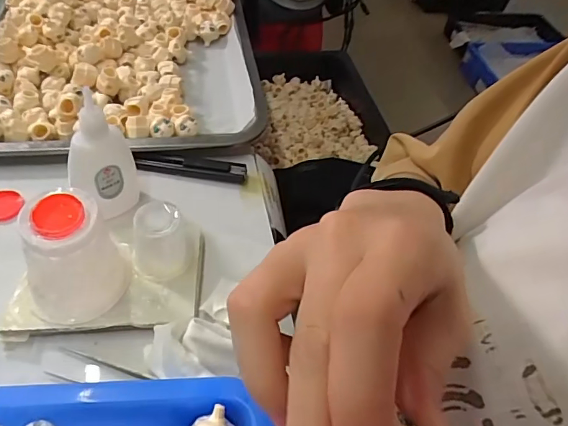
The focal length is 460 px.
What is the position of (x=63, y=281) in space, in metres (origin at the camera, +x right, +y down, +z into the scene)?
(-0.125, 0.039, 0.251)

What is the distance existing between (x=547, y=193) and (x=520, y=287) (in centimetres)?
5.4

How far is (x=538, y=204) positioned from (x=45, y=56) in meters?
0.37

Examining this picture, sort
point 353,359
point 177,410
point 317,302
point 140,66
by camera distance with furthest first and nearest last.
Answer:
point 140,66, point 177,410, point 317,302, point 353,359

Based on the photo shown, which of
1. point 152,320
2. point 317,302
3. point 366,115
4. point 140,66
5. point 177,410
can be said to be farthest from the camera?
point 366,115

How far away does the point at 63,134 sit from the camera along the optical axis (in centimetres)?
33.6

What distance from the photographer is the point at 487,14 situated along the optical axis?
212.8 centimetres

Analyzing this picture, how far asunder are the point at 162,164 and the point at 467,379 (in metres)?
0.24

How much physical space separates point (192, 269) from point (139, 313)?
4.0cm

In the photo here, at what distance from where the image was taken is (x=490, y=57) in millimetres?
1837

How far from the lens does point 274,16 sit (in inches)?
43.00

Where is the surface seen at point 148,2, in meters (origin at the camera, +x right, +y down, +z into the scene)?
(-0.147, -0.229, 0.471)

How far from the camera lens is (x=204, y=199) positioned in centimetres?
33.8

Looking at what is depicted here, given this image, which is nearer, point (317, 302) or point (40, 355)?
point (317, 302)

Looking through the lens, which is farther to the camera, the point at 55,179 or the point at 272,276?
the point at 55,179

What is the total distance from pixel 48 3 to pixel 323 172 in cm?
34.8

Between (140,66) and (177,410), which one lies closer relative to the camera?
(177,410)

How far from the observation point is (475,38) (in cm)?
194.1

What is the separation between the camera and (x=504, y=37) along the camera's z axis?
201.8 cm

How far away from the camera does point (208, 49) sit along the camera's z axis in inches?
18.10

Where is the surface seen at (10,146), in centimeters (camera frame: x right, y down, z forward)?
(-20.1, -4.8, 31.4)

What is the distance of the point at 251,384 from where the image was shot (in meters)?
0.15

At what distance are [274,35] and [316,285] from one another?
1012 mm
